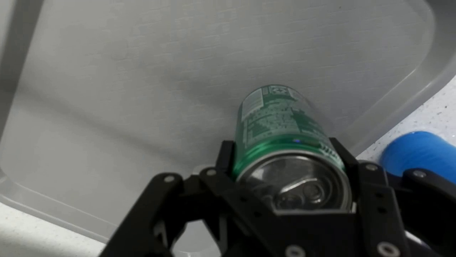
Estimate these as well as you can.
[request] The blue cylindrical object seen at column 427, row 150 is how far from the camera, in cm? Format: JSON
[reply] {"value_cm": 22.7}
